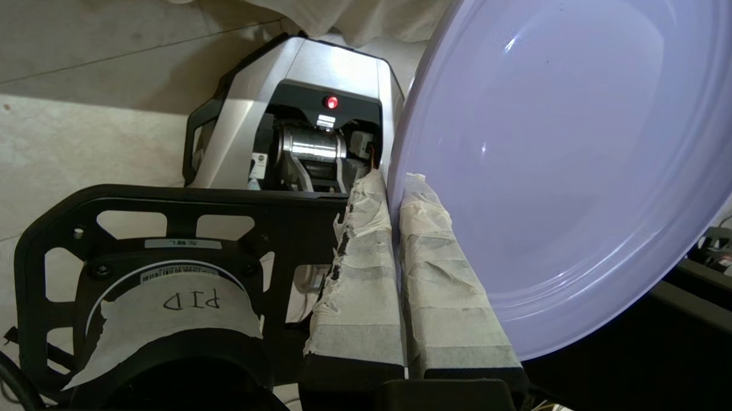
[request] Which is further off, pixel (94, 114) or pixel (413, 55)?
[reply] pixel (413, 55)
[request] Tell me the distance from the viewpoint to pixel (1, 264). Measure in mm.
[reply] 920 millimeters
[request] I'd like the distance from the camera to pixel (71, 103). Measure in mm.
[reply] 865 millimeters
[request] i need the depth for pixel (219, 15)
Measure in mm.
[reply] 934 millimeters
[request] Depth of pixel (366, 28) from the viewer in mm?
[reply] 834 millimeters
